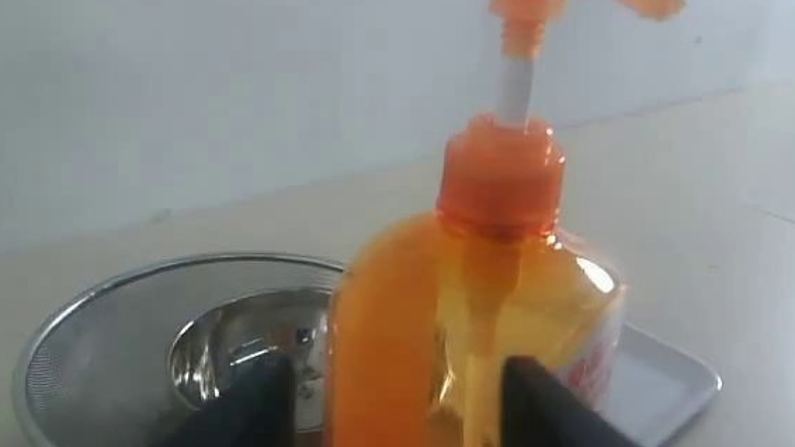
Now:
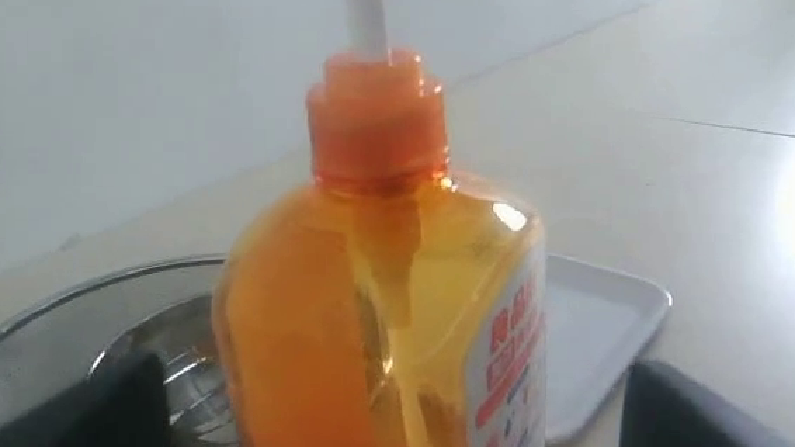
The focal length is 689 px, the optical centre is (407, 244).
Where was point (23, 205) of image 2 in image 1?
[131, 175]
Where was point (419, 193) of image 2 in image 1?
[524, 244]
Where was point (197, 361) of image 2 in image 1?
[268, 349]
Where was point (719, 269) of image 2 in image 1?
[775, 365]
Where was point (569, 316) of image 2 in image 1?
[618, 380]
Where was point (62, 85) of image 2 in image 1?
[188, 74]
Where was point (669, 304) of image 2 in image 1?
[718, 387]
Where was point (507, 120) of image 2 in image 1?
[587, 178]
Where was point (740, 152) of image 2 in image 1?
out of view
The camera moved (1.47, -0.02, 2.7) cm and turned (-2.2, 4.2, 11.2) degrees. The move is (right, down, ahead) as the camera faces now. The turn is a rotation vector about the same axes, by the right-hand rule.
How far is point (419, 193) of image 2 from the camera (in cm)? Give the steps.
Same point in image 1: (524, 244)
Lens distortion: small
Corrected for the turn = (524, 244) rotated by (2.2, -4.2, -11.2) degrees = (468, 200)
Disparity in x = 468 - 419 = 49 px
Pixels from centre = 468 - 407 = 61 px
Depth = (focal length * move right - pixels from centre * move ahead) / disparity = (689 * 1.47 - 61 * 2.7) / 49 = (1012.83 - 164.7) / 49 = 848.13 / 49 = 17.3 cm
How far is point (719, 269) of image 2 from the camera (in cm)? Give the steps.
Same point in image 1: (775, 365)
Lens distortion: small
Corrected for the turn = (775, 365) rotated by (2.2, -4.2, -11.2) degrees = (724, 268)
Disparity in x = 724 - 719 = 5 px, too small to triangulate
Depth ≈ 50.2 cm
